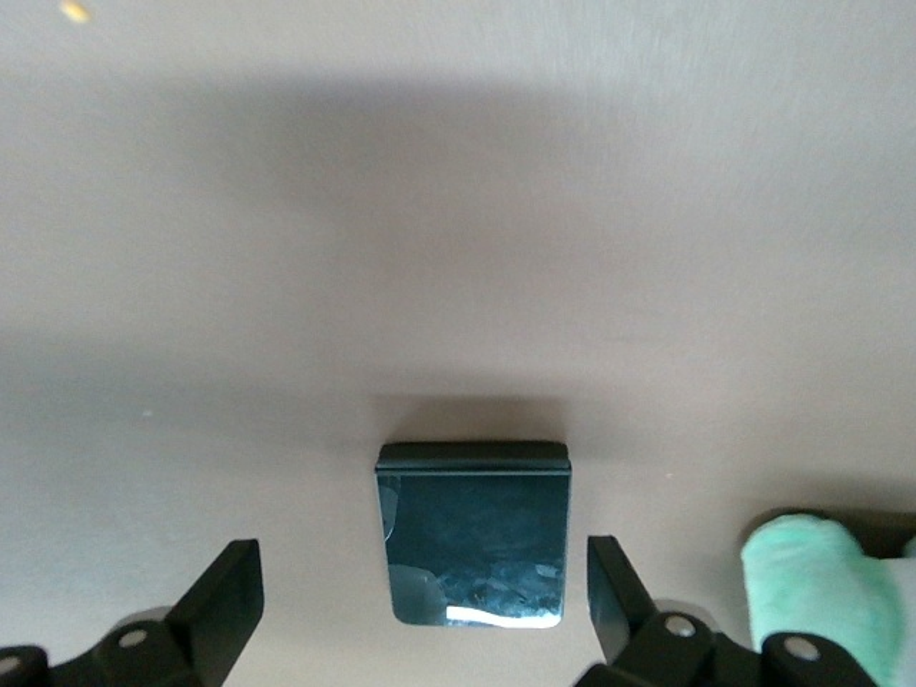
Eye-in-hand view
how far ahead along the gripper direction is the green plush toy
(in centimeters) Approximately 2.0 cm.
Relative to my fingertips, how far to the side is the green plush toy? (in centimeters) 13.1 cm right.
